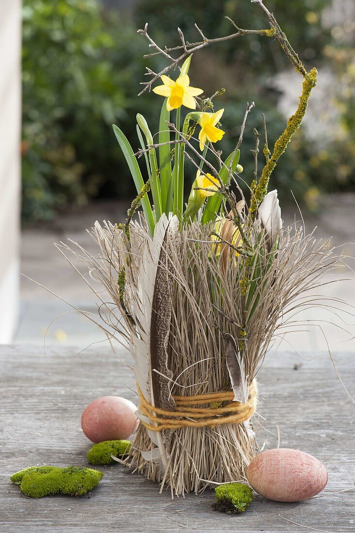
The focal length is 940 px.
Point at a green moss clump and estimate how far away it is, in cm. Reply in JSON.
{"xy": [56, 480], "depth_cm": 67.4}
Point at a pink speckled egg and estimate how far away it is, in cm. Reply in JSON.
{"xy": [286, 475], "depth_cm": 65.4}
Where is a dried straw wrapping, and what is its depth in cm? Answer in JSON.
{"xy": [206, 332], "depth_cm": 67.3}
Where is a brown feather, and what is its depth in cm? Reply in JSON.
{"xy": [163, 323], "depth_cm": 65.8}
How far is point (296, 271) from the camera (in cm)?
68.0
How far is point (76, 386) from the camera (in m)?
0.864
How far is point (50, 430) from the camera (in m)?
0.780
